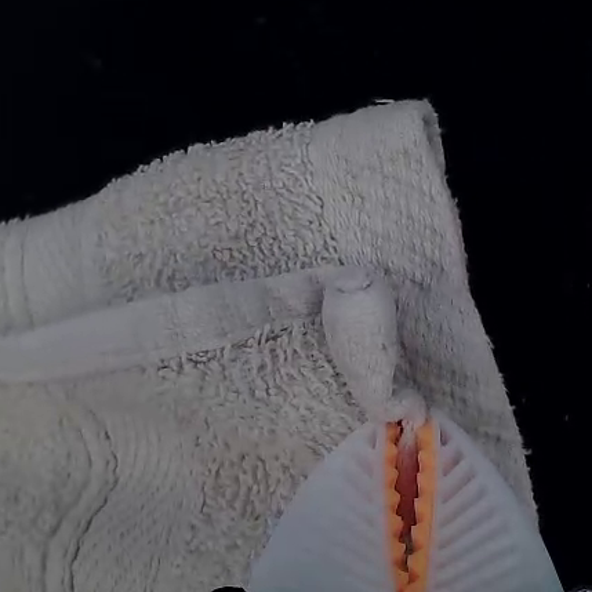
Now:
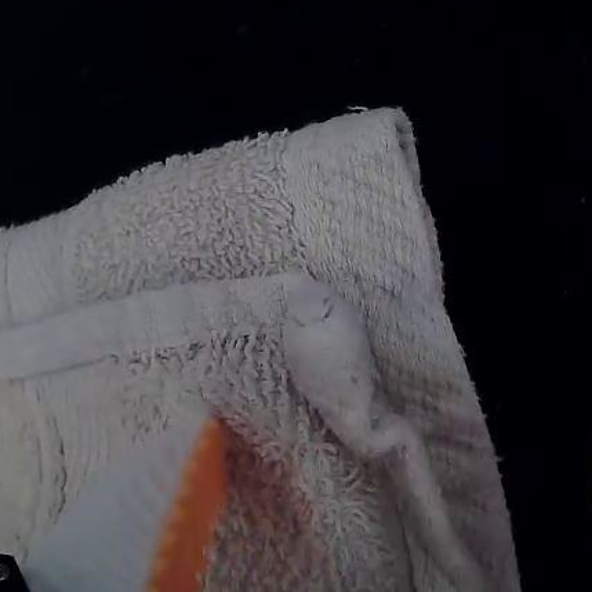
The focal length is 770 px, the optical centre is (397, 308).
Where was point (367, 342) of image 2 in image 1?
[394, 334]
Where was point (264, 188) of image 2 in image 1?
[292, 182]
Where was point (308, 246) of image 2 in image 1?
[338, 239]
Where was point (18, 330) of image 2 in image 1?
[35, 321]
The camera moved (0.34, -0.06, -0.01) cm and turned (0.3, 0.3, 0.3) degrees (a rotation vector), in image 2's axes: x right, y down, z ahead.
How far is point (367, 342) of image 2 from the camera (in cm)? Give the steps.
Match in image 1: (394, 334)
Lens distortion: small
With the camera's turn undone = (394, 334) rotated by (-0.3, -0.3, -0.3) degrees = (390, 338)
Disparity in x = 390 - 367 = 23 px
Pixels from centre = 390 - 397 = -7 px
Depth = (focal length * move right - pixels from centre * move ahead) / disparity = (770 * 0.34 - (-7) * (-0.01)) / 23 = (261.8 - 0.07) / 23 = 261.73 / 23 = 11.4 cm
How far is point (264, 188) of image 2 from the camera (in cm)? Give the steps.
Match in image 1: (292, 182)
Lens distortion: small
With the camera's turn undone = (292, 182) rotated by (-0.3, -0.3, -0.3) degrees = (287, 187)
Disparity in x = 287 - 264 = 23 px
Pixels from centre = 287 - 397 = -110 px
Depth = (focal length * move right - pixels from centre * move ahead) / disparity = (770 * 0.34 - (-110) * (-0.01)) / 23 = (261.8 - 1.1) / 23 = 260.7 / 23 = 11.3 cm
